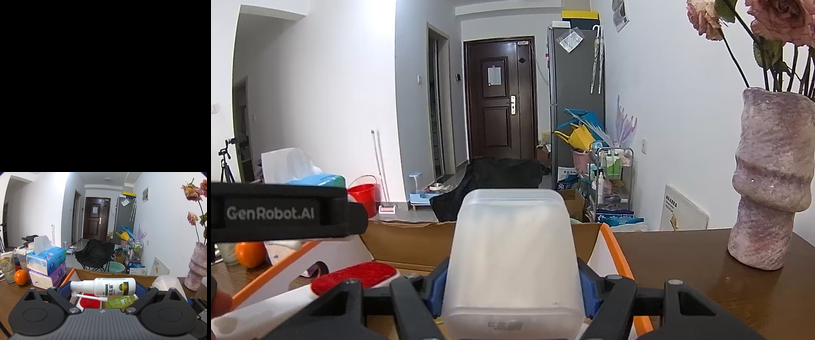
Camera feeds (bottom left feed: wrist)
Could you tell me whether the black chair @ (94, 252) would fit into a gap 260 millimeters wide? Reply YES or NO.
NO.
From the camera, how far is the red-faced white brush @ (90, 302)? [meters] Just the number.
0.207
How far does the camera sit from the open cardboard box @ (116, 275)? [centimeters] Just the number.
32.0
